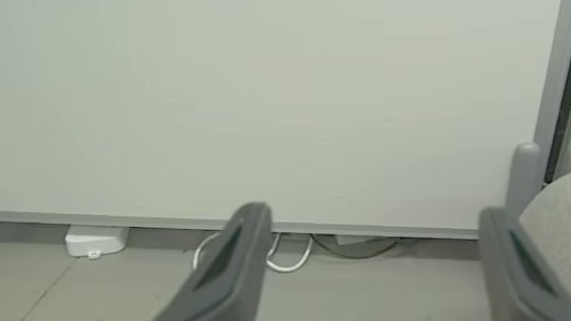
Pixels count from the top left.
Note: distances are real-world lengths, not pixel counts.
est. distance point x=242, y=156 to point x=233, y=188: 6.2 centimeters
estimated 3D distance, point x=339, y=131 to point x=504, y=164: 25.5 centimeters
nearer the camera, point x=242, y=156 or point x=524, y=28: Point x=524, y=28
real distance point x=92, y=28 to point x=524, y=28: 58.1 centimeters
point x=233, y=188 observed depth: 85.8 centimeters
